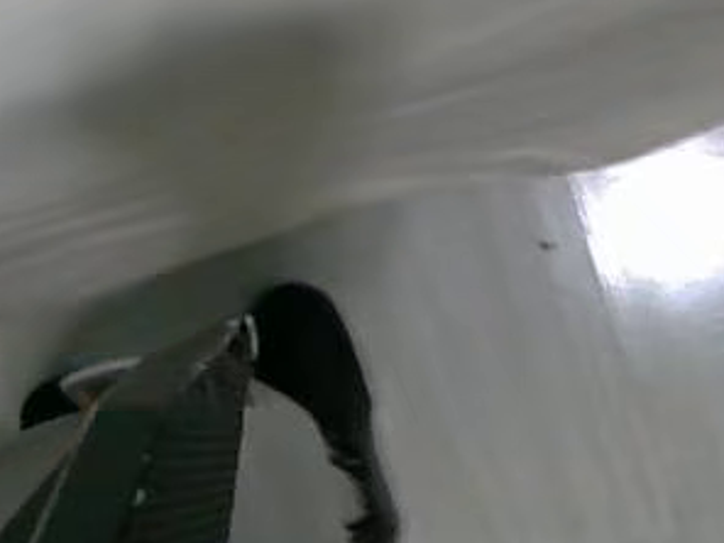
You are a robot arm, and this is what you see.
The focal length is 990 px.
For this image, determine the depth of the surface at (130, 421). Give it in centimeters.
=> Around 8.8 cm.
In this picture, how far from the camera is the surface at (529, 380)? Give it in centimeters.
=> Somewhere near 61.9 cm.
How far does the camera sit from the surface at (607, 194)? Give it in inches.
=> 23.8 in or so.
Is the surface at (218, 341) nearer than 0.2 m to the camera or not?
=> Yes.
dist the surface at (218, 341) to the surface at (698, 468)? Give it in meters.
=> approx 0.570 m
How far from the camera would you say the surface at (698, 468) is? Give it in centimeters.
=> 61.7 cm, roughly.
